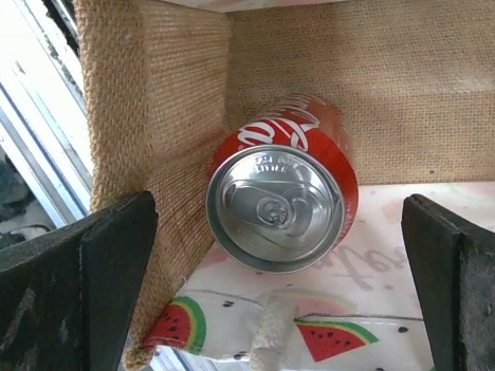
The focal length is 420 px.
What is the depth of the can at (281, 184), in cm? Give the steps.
True size ≈ 5.9 cm
Edge pixels: (206, 197), (353, 172)
Size in pixels = √((353 − 206)² + (197 − 172)²) = 149 px
Depth = focal length × true size ÷ size in pixels = 420 × 5.9 ÷ 149 = 16.6 cm
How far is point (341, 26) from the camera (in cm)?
24.7
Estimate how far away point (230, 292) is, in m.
0.169
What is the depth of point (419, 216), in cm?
12.7
